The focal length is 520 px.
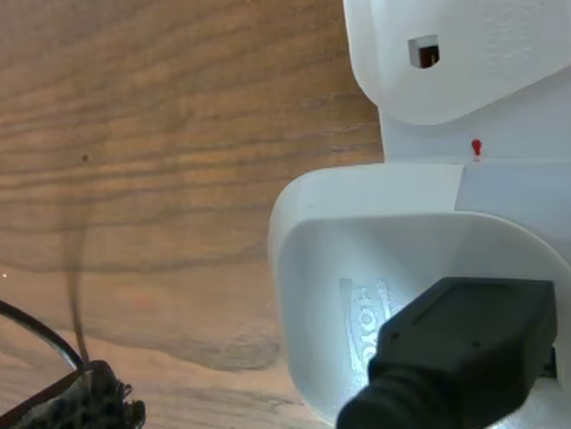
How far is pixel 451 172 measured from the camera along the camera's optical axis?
0.255ft

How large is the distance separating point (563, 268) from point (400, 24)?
5.8cm

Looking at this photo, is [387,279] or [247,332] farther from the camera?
[247,332]

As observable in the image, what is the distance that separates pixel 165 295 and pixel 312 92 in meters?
0.10

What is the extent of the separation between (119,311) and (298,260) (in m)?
0.14

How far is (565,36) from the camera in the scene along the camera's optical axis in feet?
0.28

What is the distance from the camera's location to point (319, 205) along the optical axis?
0.290 ft

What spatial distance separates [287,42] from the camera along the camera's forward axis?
149 millimetres

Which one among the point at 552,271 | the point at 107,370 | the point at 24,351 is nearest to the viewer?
the point at 552,271

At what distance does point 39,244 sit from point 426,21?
0.19 meters

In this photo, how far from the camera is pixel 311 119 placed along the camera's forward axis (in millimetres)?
150

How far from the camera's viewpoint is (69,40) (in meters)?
0.20

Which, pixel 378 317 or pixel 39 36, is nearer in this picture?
pixel 378 317

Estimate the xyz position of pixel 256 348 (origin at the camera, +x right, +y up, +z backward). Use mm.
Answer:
(-9, -45, -180)

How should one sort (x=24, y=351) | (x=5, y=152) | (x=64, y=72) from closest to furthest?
(x=64, y=72) < (x=5, y=152) < (x=24, y=351)

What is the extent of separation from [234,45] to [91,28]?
6.2 cm

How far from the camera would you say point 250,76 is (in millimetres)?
158

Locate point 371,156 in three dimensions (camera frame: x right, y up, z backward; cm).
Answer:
(2.4, 1.6, -14.2)

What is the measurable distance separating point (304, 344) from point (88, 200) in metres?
0.14

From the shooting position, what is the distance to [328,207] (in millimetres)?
87

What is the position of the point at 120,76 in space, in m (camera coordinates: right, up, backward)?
(-0.056, 0.048, -0.188)

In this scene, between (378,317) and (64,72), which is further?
(64,72)

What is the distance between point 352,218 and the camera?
0.272 feet
